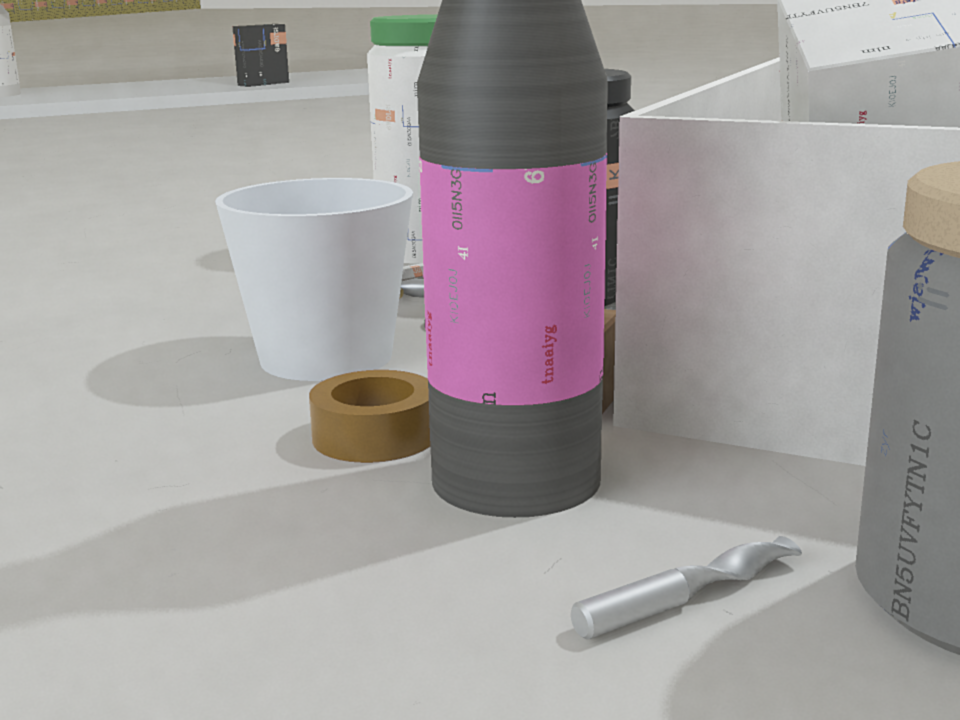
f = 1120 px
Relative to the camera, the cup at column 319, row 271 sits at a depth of 18.6 inches.
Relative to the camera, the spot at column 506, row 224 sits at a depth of 13.3 inches.
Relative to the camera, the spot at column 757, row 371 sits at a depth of 16.2 inches.
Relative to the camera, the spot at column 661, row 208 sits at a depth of 16.0 inches.
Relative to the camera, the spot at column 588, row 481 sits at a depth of 15.0 inches.
